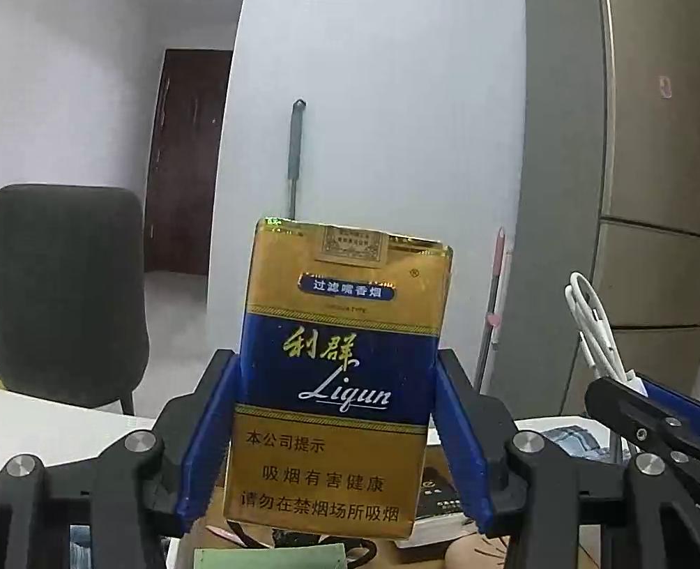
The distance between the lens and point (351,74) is 4 feet.
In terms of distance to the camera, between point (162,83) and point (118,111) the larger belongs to point (162,83).
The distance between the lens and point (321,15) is 4 feet.
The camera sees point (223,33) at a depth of 11 feet.
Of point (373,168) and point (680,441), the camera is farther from point (373,168).
